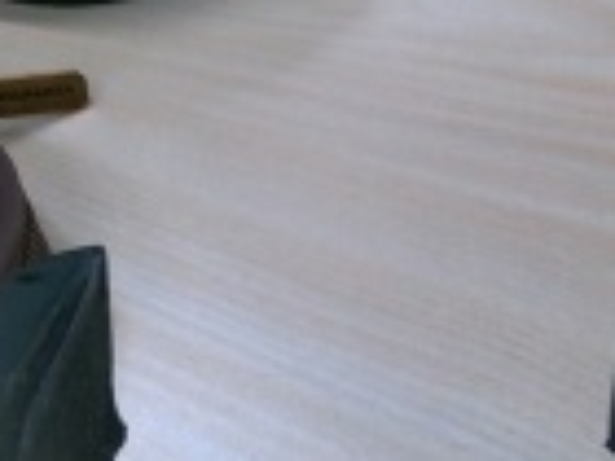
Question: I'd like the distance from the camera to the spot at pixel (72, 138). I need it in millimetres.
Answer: roughly 225 mm

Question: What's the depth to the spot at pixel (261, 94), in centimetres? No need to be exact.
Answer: roughly 22 cm

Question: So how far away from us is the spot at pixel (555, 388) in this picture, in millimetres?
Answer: roughly 164 mm

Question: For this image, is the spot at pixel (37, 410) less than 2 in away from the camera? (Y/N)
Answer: N

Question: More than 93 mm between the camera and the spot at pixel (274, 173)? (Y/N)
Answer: Y

